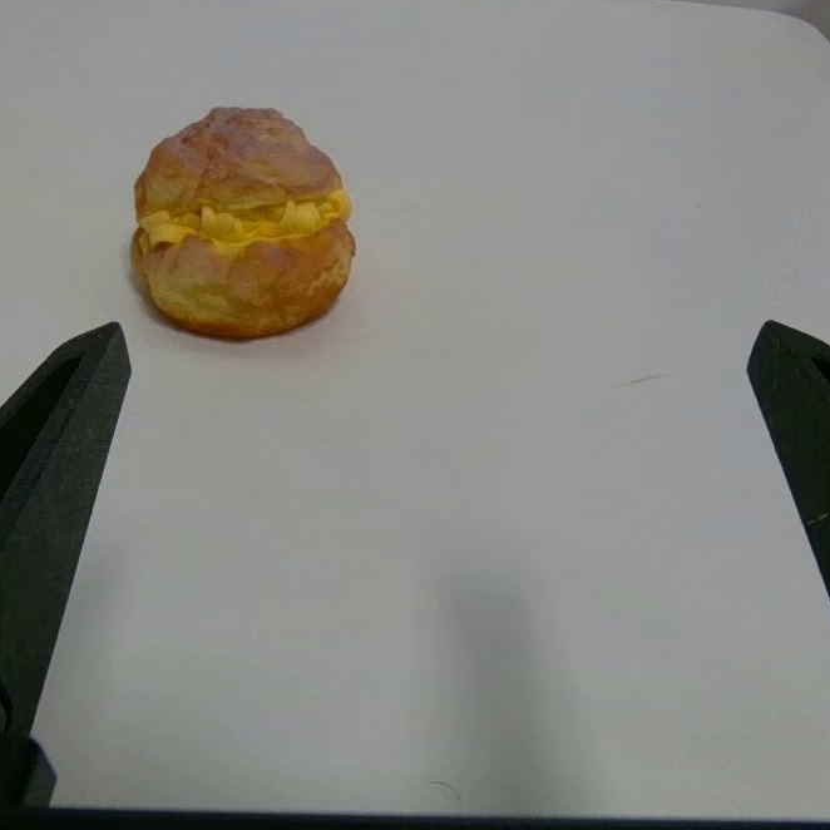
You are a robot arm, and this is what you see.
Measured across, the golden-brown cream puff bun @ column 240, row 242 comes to 67 millimeters.
